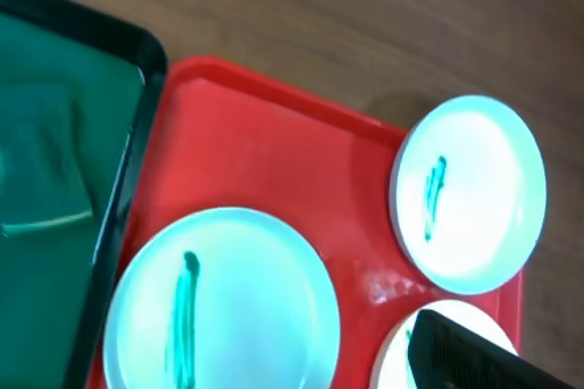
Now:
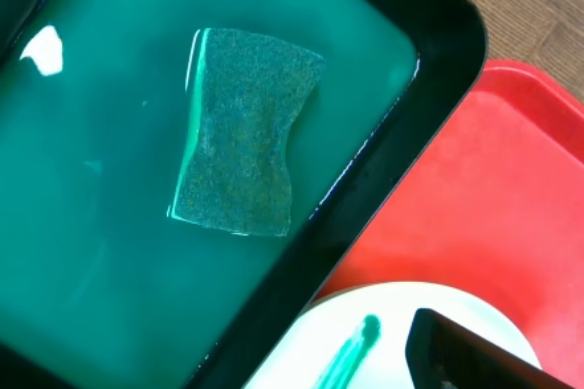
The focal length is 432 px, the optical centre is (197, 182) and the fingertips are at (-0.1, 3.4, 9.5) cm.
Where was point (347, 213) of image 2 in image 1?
[127, 184]
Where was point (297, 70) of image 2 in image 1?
[52, 98]
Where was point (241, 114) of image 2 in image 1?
[25, 138]
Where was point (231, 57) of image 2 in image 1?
[2, 105]
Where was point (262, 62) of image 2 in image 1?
[26, 101]
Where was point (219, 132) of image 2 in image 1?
[15, 157]
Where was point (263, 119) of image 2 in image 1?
[41, 137]
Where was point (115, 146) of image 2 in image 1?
out of view
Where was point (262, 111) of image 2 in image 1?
[39, 132]
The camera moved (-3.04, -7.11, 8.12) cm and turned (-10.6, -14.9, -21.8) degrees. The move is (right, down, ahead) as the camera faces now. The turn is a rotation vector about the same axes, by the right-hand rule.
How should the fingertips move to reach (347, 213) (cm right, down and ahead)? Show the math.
Match in image 1: (127, 184)
Lens distortion: small
With the camera's turn undone = (127, 184) rotated by (10.6, 14.9, 21.8) degrees = (257, 100)
Disparity in y = 100 - 213 = -113 px
Pixels from centre = 100 - 182 = -82 px
Depth = (focal length * move down - pixels from centre * move ahead) / disparity = (432 * (-7.11) - (-82) * 8.12) / (-113) = (-3071.52 - (-665.84)) / (-113) = -2405.68 / (-113) = 21.3 cm
Right of the camera = (x - centre x) * depth / focal length = (347 - 197) * 21.3 / 432 = 7.4 cm
Down from the camera = (y - centre y) * depth / focal length = (213 - 182) * 21.3 / 432 = 1.5 cm
From the fingertips = (right, down, depth) - fingertips = (7.4, 1.5, 21.3) - (-0.1, 3.4, 9.5) = (7.5, -1.9, 11.8) cm
Between the fingers? no
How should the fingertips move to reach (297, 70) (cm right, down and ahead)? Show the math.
Match in image 1: (52, 98)
Lens distortion: small
With the camera's turn undone = (52, 98) rotated by (10.6, 14.9, 21.8) degrees = (219, -11)
Disparity in y = -11 - 70 = -81 px
Pixels from centre = -11 - 182 = -193 px
Depth = (focal length * move down - pixels from centre * move ahead) / disparity = (432 * (-7.11) - (-193) * 8.12) / (-81) = (-3071.52 - (-1567.16)) / (-81) = -1504.36 / (-81) = 18.6 cm
Right of the camera = (x - centre x) * depth / focal length = (297 - 197) * 18.6 / 432 = 4.3 cm
Down from the camera = (y - centre y) * depth / focal length = (70 - 182) * 18.6 / 432 = -4.8 cm
From the fingertips = (right, down, depth) - fingertips = (4.3, -4.8, 18.6) - (-0.1, 3.4, 9.5) = (4.4, -8.2, 9.1) cm
Between the fingers? no
